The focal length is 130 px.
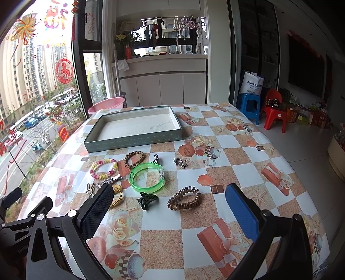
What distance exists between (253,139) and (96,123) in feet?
1.79

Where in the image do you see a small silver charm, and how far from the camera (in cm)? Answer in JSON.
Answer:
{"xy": [180, 162], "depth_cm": 29.9}

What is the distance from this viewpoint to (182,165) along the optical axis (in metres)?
0.29

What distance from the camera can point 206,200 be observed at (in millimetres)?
219

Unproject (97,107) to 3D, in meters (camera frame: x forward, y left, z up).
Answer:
(1.241, 0.767, 0.425)

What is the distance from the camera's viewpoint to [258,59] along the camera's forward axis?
1.33 m

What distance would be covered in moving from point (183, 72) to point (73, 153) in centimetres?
147.8

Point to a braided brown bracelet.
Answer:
[134,158]

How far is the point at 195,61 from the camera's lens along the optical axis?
1.31m

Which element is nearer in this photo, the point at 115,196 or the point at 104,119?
the point at 115,196

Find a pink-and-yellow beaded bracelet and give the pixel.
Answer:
(103, 169)

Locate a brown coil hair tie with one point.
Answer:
(183, 199)

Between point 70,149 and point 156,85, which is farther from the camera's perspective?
point 156,85

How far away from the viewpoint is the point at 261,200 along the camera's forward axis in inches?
7.77

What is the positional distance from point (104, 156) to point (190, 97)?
1.50 metres

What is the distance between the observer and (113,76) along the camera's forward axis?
1.41m

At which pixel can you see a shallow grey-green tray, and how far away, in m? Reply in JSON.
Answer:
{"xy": [133, 140], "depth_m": 0.353}

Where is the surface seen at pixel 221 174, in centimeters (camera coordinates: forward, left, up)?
(26.5, -11.1, -5.9)

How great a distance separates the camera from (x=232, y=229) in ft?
0.54

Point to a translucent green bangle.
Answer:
(147, 177)

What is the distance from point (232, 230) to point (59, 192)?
37.0cm

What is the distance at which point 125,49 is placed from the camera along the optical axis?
1277 mm

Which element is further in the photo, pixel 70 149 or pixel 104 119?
pixel 104 119
